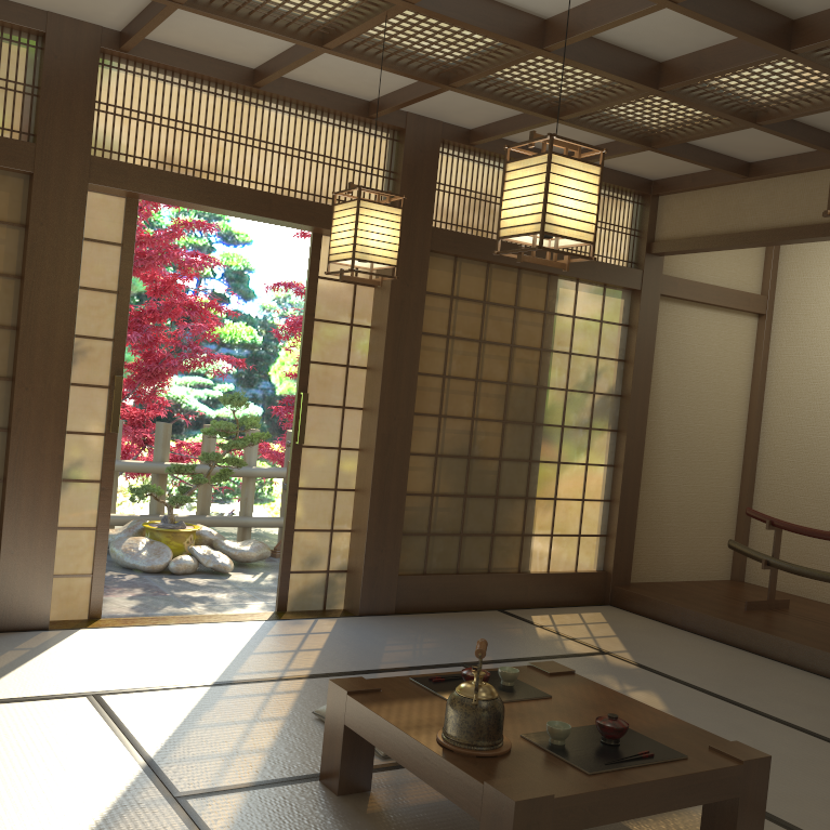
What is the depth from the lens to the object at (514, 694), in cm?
334.4
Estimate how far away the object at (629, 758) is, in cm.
278.4
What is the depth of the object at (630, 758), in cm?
277.2
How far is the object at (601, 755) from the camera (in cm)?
287.7
